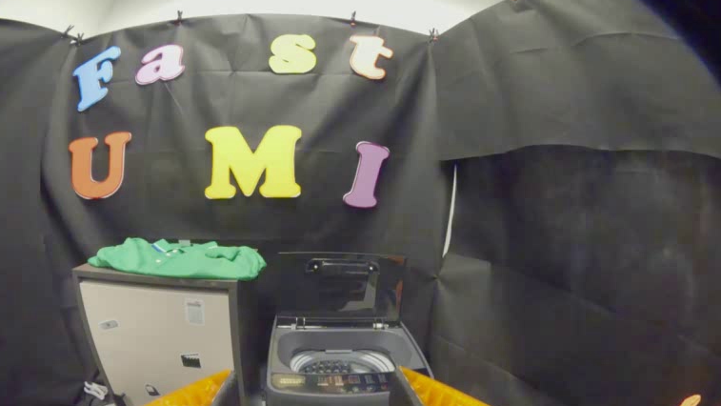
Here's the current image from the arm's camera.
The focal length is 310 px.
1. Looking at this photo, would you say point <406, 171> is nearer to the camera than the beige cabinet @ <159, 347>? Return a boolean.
False
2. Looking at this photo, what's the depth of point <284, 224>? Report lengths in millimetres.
1136 mm
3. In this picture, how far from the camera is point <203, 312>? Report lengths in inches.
19.2 in
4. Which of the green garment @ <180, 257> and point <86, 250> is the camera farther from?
Point <86, 250>
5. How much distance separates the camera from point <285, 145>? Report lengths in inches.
42.9 in
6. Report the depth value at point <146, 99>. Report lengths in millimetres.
940 mm
